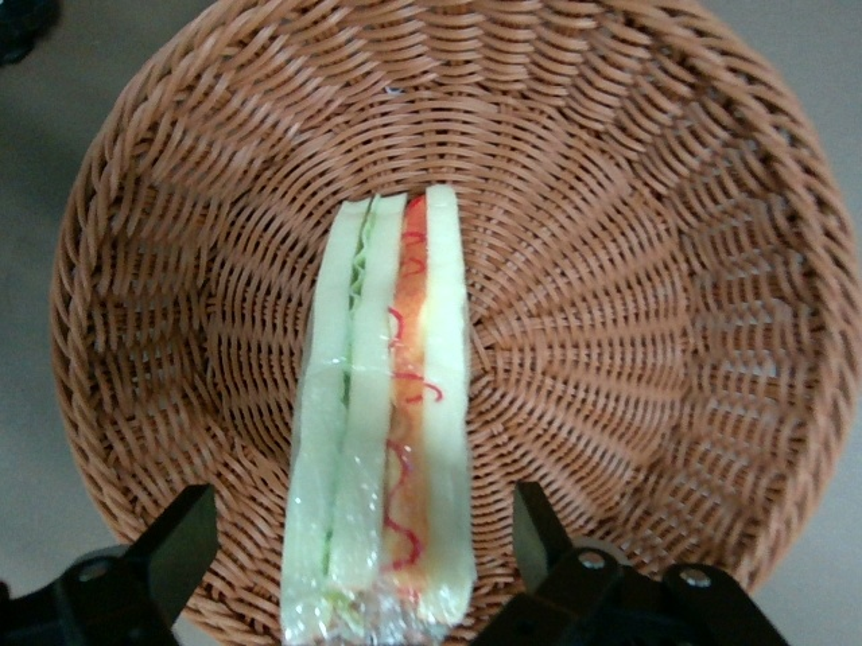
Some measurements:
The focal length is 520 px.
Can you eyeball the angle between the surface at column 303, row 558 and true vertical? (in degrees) 51 deg
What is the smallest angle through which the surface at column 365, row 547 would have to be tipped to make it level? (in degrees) 43 deg
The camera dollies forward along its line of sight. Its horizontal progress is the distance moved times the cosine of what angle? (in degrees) 81 deg
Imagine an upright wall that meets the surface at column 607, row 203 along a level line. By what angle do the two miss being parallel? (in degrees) 86 deg
